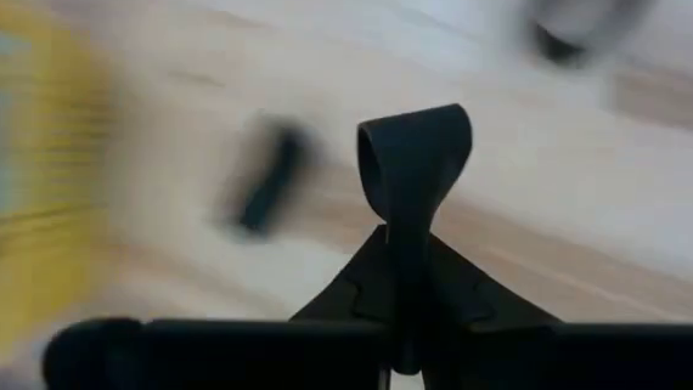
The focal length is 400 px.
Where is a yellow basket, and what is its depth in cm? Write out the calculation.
Position in the image: (39, 85)
Opposite edges: (41, 10), (41, 325)
Apparent span = 325 - 10 = 315 px
Real span ≈ 14.0 cm
Distance = focal length × real span / apparent span = 400 × 14.0 / 315 = 17.8 cm
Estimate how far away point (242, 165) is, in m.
0.18
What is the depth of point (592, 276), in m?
0.16
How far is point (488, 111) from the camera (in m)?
0.16
